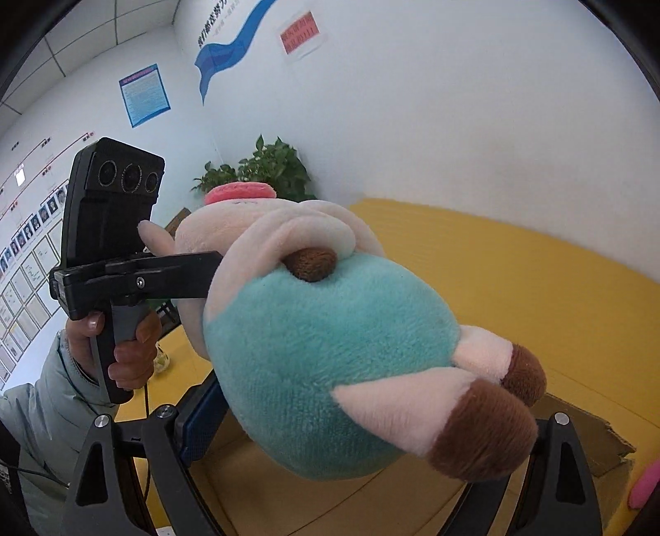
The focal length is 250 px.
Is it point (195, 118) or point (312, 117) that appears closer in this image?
point (312, 117)

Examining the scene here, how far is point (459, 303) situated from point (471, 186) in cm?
37.8

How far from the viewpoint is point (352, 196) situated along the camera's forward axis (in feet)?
3.29

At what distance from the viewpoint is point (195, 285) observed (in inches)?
3.88

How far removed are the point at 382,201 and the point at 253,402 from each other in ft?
2.99

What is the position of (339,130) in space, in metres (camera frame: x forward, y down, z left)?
(0.818, -0.580, -0.035)

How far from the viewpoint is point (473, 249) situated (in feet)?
1.68

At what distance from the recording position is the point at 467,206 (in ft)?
2.04

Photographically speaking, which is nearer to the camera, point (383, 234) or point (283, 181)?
point (383, 234)

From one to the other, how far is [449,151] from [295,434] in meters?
0.72

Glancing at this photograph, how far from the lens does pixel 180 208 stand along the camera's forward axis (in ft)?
6.58

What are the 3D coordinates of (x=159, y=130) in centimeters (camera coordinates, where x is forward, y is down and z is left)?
(157.3, -140.9, 153.6)

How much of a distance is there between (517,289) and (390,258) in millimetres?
295

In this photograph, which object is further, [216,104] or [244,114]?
[216,104]

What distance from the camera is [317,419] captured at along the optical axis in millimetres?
64

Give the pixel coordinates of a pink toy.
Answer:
[643,482]

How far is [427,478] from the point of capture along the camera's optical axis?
204 millimetres

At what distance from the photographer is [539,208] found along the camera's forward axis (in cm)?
43.9
